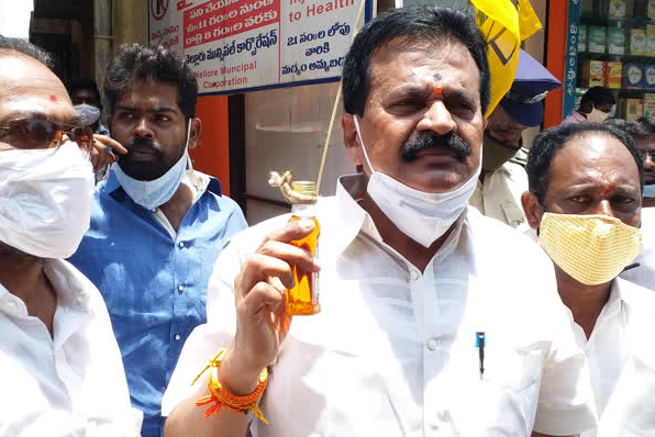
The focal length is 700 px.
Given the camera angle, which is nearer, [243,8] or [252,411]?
[252,411]

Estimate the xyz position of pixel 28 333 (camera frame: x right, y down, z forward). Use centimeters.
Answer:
(-66, 25, 155)

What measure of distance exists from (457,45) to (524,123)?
2242mm

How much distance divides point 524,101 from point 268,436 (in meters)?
2.88

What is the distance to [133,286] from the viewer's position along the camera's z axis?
2.62 meters

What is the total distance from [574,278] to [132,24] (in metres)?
5.86

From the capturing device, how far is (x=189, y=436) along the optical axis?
145 centimetres

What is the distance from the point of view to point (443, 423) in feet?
4.71

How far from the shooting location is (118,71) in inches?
117

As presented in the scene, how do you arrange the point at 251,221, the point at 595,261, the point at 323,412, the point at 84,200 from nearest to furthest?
the point at 323,412 < the point at 84,200 < the point at 595,261 < the point at 251,221

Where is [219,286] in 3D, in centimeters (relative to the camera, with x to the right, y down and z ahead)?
(-24, 15, 155)

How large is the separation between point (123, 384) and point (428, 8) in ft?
3.90

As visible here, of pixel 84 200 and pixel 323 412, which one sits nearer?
pixel 323 412

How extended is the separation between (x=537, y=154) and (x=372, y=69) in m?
1.28

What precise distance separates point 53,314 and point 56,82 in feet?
1.86

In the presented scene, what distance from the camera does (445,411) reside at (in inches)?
56.9

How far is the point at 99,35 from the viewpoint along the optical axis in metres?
7.21

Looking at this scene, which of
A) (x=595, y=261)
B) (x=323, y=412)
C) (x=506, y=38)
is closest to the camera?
(x=323, y=412)

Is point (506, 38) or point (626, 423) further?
point (506, 38)

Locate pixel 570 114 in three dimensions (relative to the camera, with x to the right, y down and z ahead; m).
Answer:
(2.39, -1.02, 6.82)

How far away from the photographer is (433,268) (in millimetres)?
1594

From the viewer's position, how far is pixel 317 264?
133cm

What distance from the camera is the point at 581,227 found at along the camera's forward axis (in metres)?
2.29
